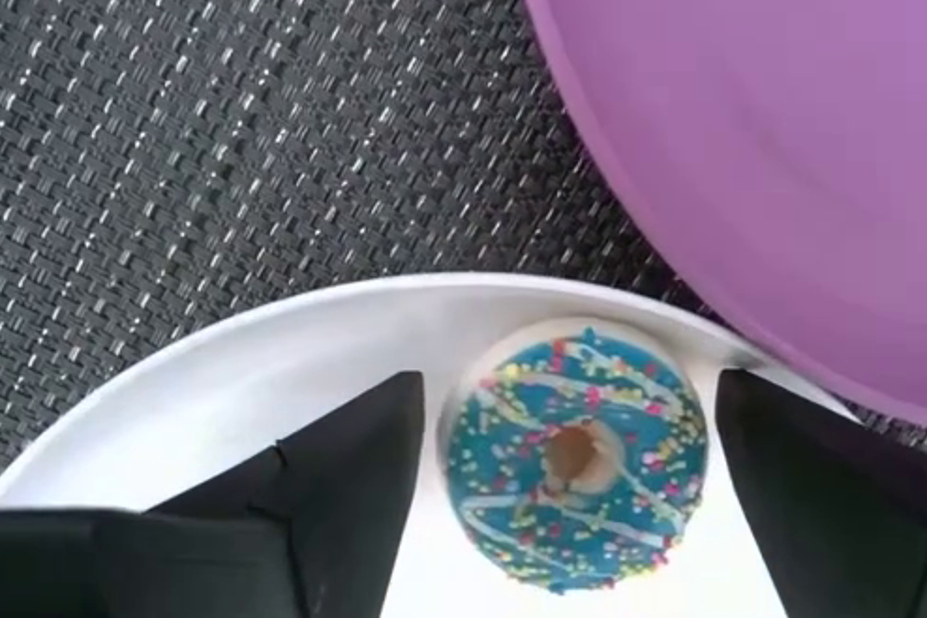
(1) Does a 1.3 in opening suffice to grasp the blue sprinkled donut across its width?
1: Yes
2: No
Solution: 2: No
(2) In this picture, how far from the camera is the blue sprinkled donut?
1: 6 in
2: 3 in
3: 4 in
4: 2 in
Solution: 3: 4 in
